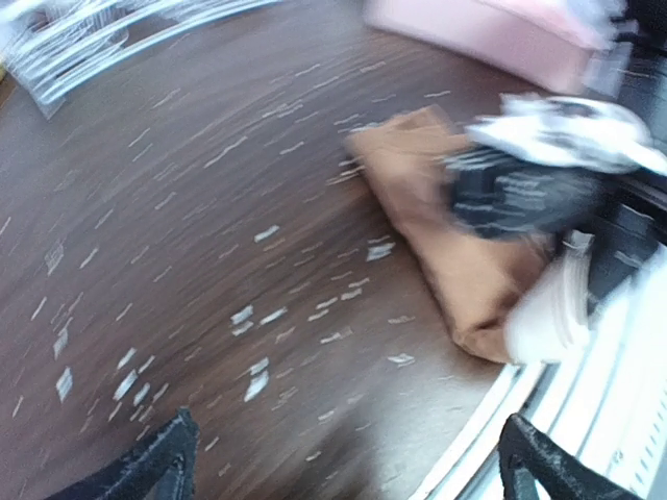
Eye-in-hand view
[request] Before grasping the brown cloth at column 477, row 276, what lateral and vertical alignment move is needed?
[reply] 7.2 cm to the right and 0.0 cm up
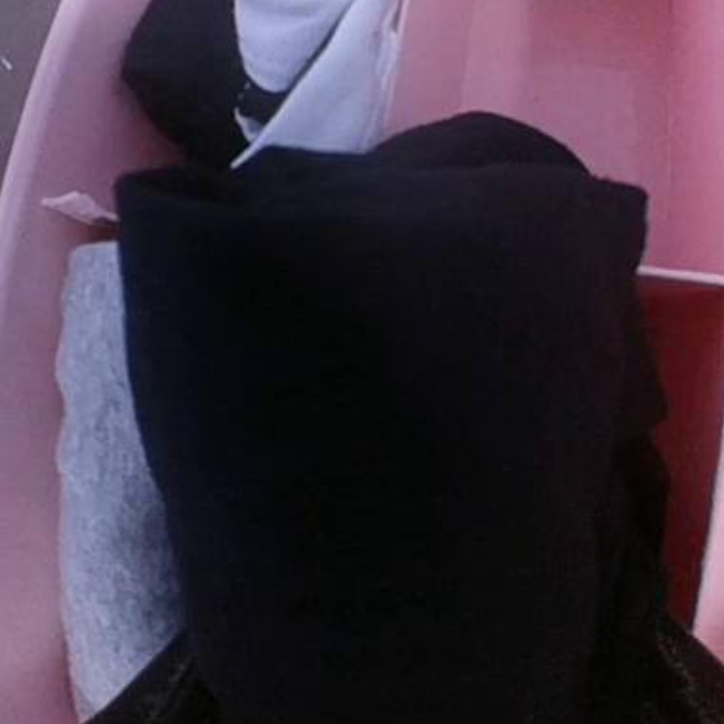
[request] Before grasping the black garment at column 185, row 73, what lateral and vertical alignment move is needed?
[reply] 4.5 cm to the left and 7.9 cm up
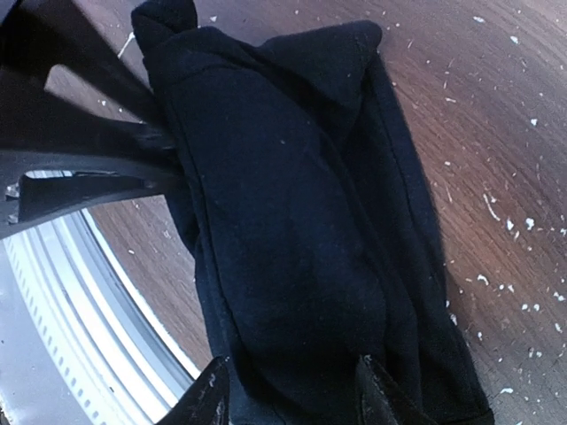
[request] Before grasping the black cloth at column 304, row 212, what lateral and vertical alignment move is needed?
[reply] 0.3 cm to the right and 5.2 cm up
